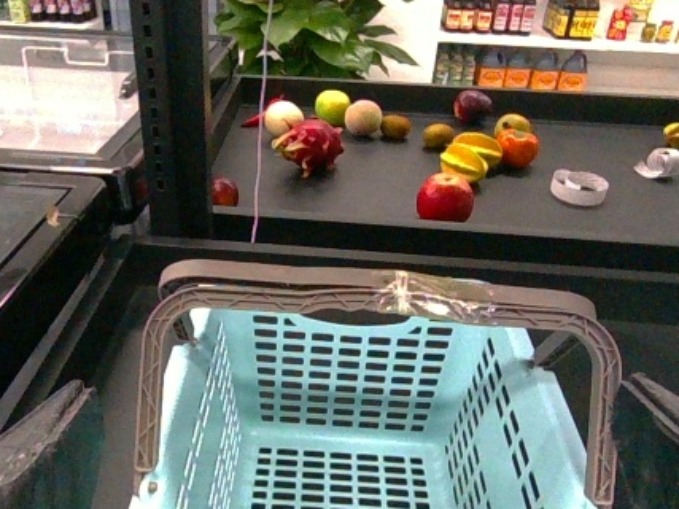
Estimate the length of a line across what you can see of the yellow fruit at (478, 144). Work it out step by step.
True size ≈ 9.4 cm
Endpoints: (462, 134), (501, 159)
Apparent size = sqrt((501 - 462)^2 + (159 - 134)^2) = 46 px
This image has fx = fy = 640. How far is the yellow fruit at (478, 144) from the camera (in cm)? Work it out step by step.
Distance from the camera = focal length * true size / apparent size = 640 * 9.4 / 46 = 130.8 cm
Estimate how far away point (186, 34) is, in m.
0.777
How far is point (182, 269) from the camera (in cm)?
39.6
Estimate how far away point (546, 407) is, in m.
0.452
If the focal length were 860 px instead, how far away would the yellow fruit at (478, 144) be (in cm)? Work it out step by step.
Distance from the camera = focal length * true size / apparent size = 860 * 9.4 / 46 = 175.7 cm
